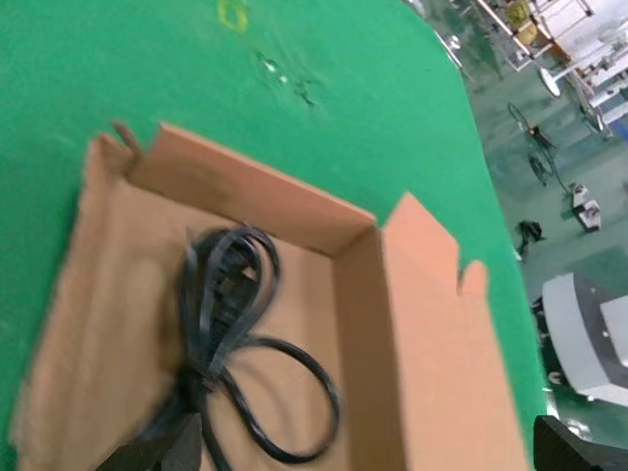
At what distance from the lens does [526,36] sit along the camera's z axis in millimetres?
4184

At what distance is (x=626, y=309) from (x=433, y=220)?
6.793 ft

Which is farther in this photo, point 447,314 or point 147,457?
point 447,314

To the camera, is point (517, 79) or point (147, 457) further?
point (517, 79)

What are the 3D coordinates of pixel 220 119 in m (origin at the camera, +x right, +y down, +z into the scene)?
(-0.076, -0.094, 0.387)

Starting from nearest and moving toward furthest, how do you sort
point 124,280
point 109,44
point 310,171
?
point 124,280, point 109,44, point 310,171

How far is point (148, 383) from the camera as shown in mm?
258

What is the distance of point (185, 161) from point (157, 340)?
10.7cm

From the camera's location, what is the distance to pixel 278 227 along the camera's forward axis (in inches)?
14.01

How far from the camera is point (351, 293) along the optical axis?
1.205ft

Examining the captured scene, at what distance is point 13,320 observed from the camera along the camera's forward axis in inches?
9.20

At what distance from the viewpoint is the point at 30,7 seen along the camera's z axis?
1.035 ft

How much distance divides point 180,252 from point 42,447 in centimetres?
14.0

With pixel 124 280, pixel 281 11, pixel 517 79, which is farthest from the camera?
pixel 517 79

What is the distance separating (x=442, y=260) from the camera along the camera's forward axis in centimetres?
45.1

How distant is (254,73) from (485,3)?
4517mm

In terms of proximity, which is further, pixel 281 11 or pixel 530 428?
pixel 281 11

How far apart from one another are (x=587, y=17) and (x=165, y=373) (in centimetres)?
512.8

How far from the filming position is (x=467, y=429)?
1.213 ft

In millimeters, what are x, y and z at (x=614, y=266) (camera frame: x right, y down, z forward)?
(2300, 242, 3528)

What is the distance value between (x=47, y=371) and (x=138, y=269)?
93mm

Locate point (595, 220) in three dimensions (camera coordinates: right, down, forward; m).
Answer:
(2.208, -0.113, 3.609)

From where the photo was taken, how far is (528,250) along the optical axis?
2.688 m
